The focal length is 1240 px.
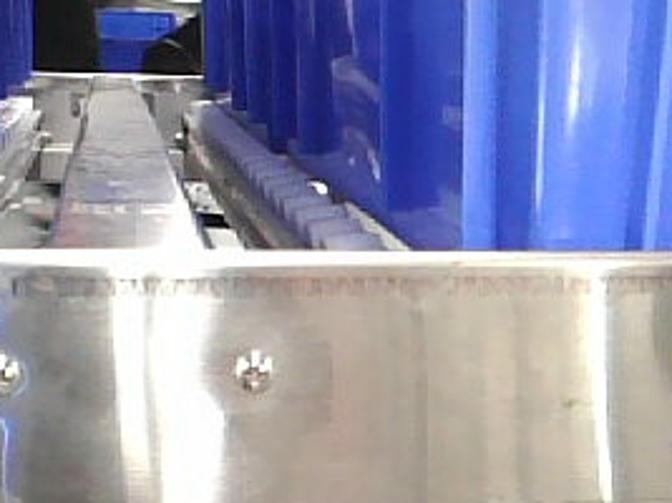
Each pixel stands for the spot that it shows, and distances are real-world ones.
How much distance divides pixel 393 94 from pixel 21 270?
0.186 meters

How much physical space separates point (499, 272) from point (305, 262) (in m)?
0.046

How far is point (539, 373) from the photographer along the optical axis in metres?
0.299

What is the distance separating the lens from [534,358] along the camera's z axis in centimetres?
29.7

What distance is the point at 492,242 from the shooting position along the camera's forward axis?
0.340 metres

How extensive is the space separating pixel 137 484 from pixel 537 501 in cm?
9.9

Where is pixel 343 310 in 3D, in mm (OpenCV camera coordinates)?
(2, 14, 287)

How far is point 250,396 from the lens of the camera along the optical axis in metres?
0.287

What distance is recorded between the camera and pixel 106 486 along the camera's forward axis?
28.5cm

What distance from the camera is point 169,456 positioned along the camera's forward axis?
0.286 m

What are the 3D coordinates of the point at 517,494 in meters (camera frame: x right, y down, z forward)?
(0.045, 0.060, 0.305)

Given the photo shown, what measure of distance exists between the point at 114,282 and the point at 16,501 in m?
0.056

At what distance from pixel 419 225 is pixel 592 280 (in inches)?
4.80

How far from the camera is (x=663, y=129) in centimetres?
30.7

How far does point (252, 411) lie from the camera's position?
28.8 centimetres

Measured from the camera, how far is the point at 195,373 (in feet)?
0.929

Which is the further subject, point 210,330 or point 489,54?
point 489,54

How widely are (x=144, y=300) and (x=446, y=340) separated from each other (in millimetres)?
71

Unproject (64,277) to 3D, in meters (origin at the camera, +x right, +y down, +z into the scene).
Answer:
(-0.059, 0.006, 0.272)
